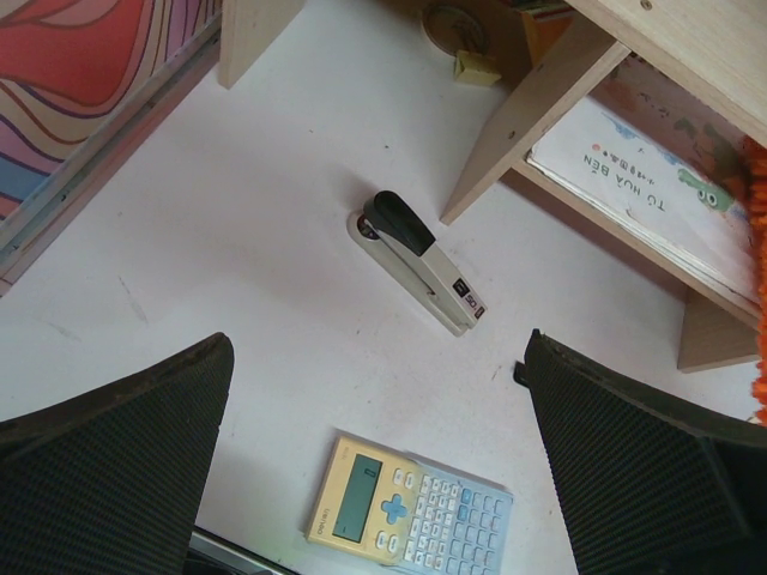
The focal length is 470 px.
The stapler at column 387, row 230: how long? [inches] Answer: 5.5 inches or so.
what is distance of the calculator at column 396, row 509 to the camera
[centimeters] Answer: Approximately 35.9 centimeters.
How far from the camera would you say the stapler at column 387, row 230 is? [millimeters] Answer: I'd say 407 millimeters.
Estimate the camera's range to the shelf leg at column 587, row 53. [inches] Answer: 12.4 inches.
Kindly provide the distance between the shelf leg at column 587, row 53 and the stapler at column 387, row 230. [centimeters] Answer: Straight line: 19.6 centimeters.
